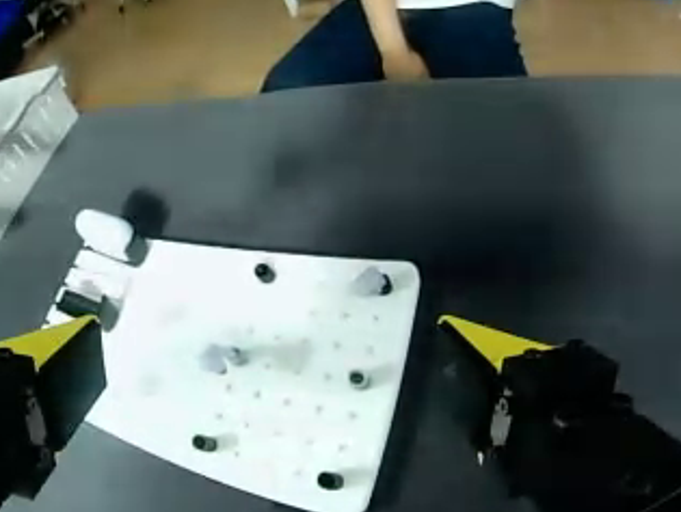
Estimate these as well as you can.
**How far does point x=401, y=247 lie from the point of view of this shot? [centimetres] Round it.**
30 cm

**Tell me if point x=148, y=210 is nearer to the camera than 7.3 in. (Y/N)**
N

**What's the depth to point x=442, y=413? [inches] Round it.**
10 in

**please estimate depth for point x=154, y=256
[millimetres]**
351 mm

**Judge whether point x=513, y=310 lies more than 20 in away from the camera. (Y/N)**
N

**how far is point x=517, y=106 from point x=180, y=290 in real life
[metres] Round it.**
0.30 m

